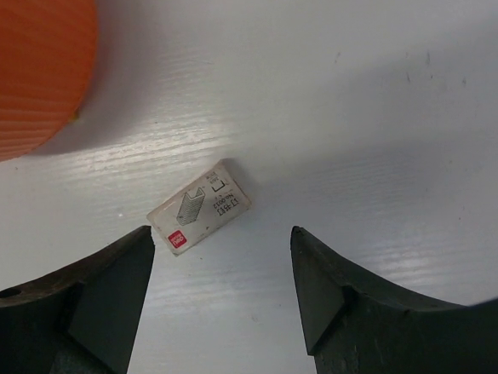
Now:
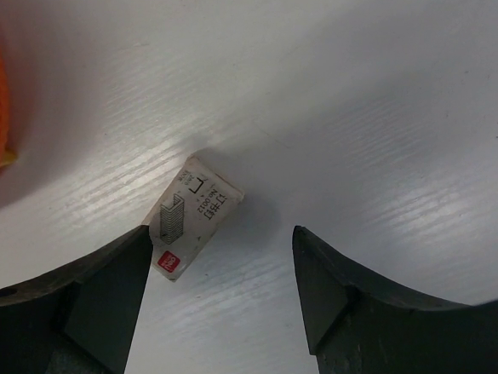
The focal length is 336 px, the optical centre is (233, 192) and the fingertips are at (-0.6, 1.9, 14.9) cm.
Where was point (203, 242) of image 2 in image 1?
[210, 232]
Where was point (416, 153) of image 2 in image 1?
[395, 212]
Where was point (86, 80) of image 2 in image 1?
[154, 75]
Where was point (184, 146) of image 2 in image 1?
[216, 151]
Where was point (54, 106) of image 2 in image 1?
[121, 87]
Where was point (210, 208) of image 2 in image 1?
[223, 207]
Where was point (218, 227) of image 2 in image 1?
[225, 223]
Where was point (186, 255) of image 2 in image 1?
[192, 237]
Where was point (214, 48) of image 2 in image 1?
[262, 83]
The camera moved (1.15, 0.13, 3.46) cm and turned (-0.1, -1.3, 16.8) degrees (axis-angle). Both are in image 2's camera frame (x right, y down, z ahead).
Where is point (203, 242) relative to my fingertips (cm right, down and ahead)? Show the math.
Match in image 1: (210, 232)
Lens distortion: small
Corrected for the turn = (210, 232) rotated by (0.1, 1.3, -16.8) degrees = (230, 235)
Parallax in x = 230 - 203 = 27 px
Pixels from centre = 230 - 233 = -3 px
Depth = (focal length * move right - pixels from centre * move ahead) / parallax = (336 * 1.15 - (-3) * 3.46) / 27 = (386.4 - (-10.38)) / 27 = 396.78 / 27 = 14.7 cm
Right of the camera = (x - centre x) * depth / focal length = (203 - 233) * 14.7 / 336 = -1.3 cm
Down from the camera = (y - centre y) * depth / focal length = (242 - 192) * 14.7 / 336 = 2.2 cm
Offset = (right, down, depth) - fingertips = (-1.3, 2.2, 14.7) - (-0.6, 1.9, 14.9) = (-0.7, 0.3, -0.2) cm
Between the fingers? yes
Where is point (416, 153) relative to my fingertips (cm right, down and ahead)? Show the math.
Match in image 1: (395, 212)
Lens distortion: small
Corrected for the turn = (395, 212) rotated by (0.1, 1.3, -16.8) degrees = (403, 162)
Parallax in x = 403 - 416 = -13 px
Pixels from centre = 403 - 233 = 170 px
Depth = (focal length * move right - pixels from centre * move ahead) / parallax = (336 * 1.15 - 170 * 3.46) / (-13) = (386.4 - 588.2) / (-13) = -201.8 / (-13) = 15.5 cm
Right of the camera = (x - centre x) * depth / focal length = (416 - 233) * 15.5 / 336 = 8.4 cm
Down from the camera = (y - centre y) * depth / focal length = (153 - 192) * 15.5 / 336 = -1.8 cm
Offset = (right, down, depth) - fingertips = (8.4, -1.8, 15.5) - (-0.6, 1.9, 14.9) = (9.0, -3.7, 0.6) cm
Between the fingers? no
